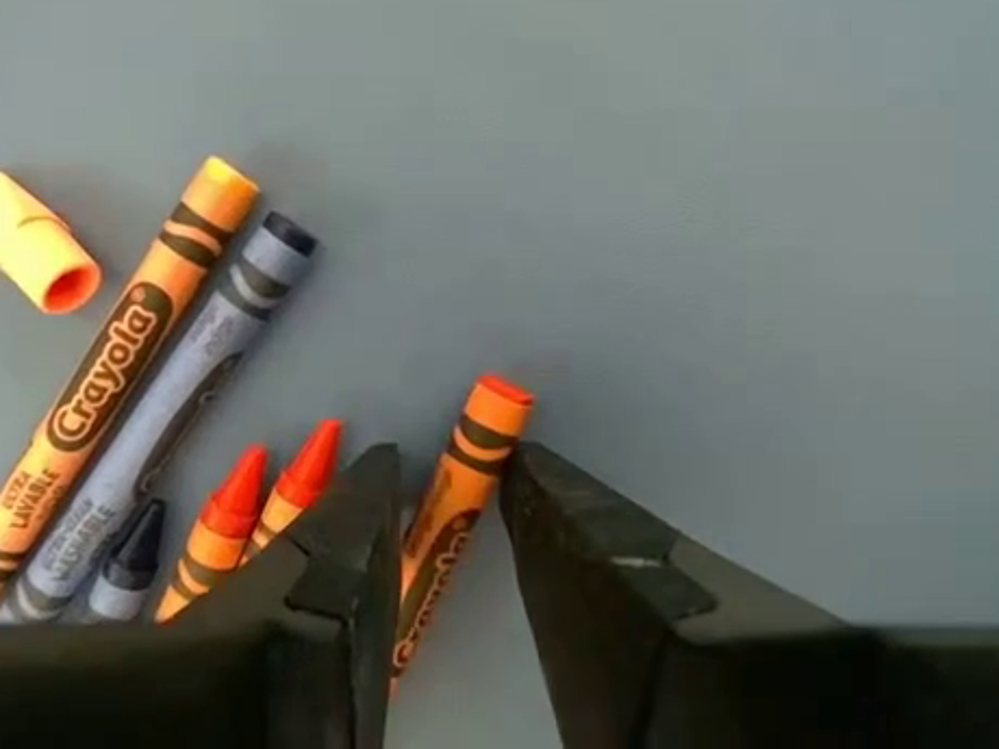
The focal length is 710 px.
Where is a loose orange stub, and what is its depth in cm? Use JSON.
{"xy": [33, 242], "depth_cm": 9.9}
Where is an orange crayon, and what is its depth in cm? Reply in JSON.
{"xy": [452, 500], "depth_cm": 10.2}
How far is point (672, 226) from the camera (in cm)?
9.8
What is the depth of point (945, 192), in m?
0.095
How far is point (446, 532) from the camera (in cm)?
10.3
